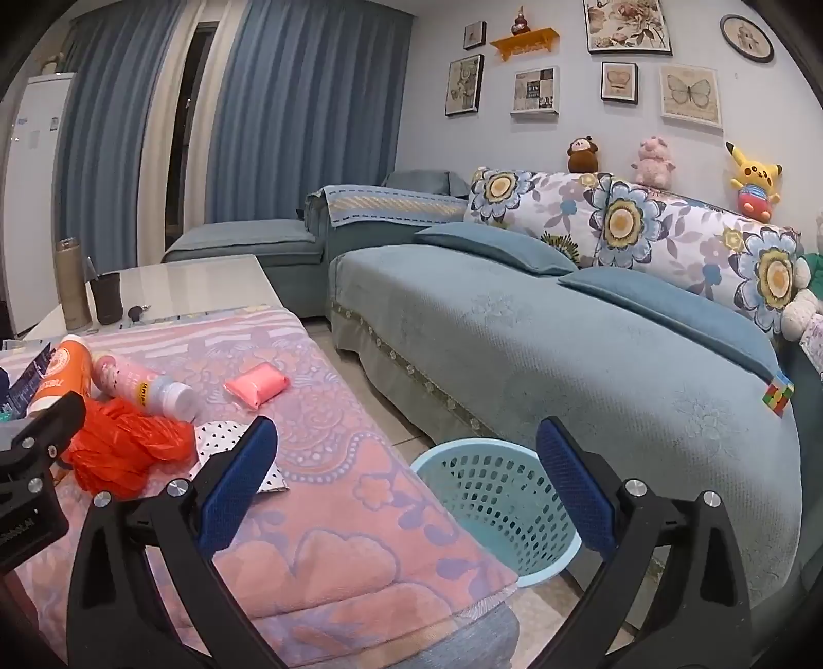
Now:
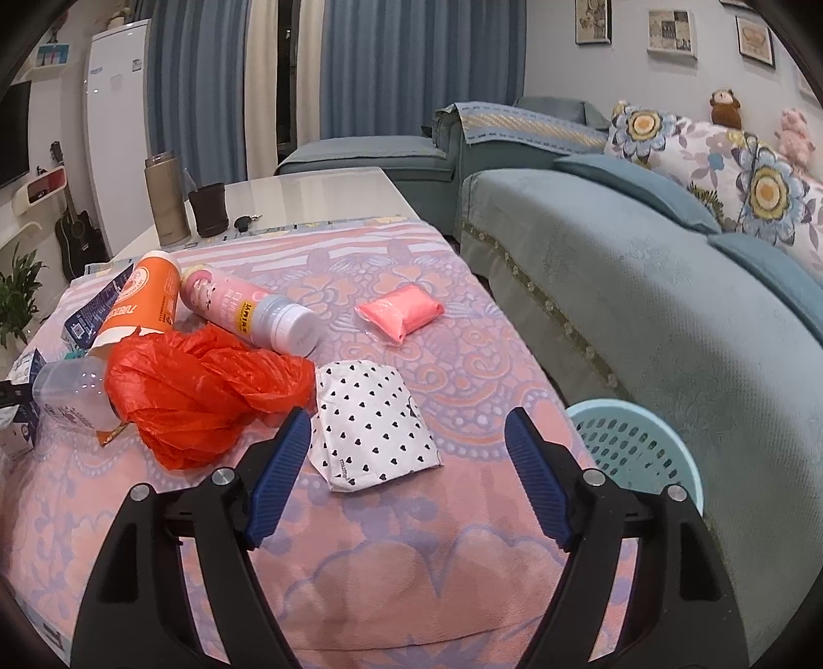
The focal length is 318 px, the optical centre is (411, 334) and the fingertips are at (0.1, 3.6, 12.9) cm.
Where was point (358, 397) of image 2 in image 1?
[224, 444]
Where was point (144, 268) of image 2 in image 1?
[65, 350]
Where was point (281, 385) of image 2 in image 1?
[171, 440]
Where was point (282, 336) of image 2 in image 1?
[170, 407]
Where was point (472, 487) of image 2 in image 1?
[312, 502]
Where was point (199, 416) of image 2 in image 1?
[117, 459]
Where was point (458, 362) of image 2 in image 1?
[299, 419]
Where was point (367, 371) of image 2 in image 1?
[230, 428]
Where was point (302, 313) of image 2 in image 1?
[184, 388]
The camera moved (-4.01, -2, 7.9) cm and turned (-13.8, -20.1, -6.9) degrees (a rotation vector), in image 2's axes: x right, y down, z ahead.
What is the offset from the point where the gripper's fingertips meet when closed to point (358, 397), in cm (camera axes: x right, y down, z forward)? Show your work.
Same point in image 1: (224, 444)
Lens distortion: too large to triangulate
Depth ≈ 18.1 cm
Right of the camera = (x − centre x) × depth ÷ focal length = (358 − 411) × 18.1 ÷ 318 = -3.0 cm
Down from the camera = (y − centre y) × depth ÷ focal length = (397 − 334) × 18.1 ÷ 318 = 3.6 cm
From the fingertips = (right, down, depth) − fingertips = (-3.0, 3.6, 18.1) − (0.1, 3.6, 12.9) = (-3.1, 0.0, 5.2) cm
Between the fingers? no
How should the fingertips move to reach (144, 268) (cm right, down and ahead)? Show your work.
Same point in image 1: (65, 350)
Lens distortion: too large to triangulate
Depth ≈ 20.3 cm
Right of the camera ≈ -23.7 cm
Down from the camera ≈ -5.8 cm
From the fingertips = (right, down, depth) − fingertips = (-23.7, -5.8, 20.3) − (0.1, 3.6, 12.9) = (-23.8, -9.4, 7.4) cm
Between the fingers? no
